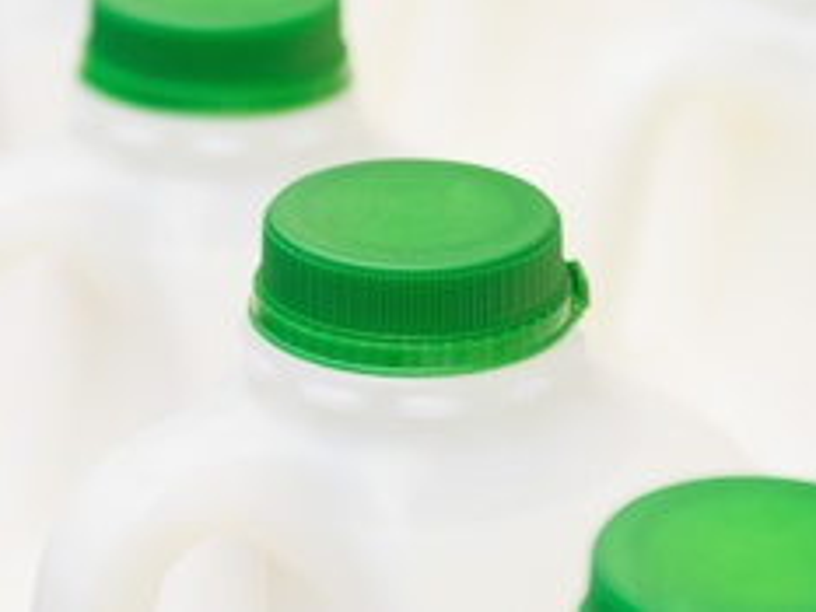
Query: Could you tell me how far apart the plastic bottle neck at (411, 393) and the green screw cap at (415, 271) really are, in millimeters?
Result: I get 16 mm.
Query: Looking at this photo, what's the depth of the plastic bottle neck at (411, 393), in millimeters?
Result: 609 mm or so.
Query: the depth at the green screw cap at (415, 271), in millimeters?
Result: It's about 608 mm away.
Query: Estimate the camera's range to the point at (775, 250). Measure in millimeters.
Result: It's roughly 711 mm from the lens.
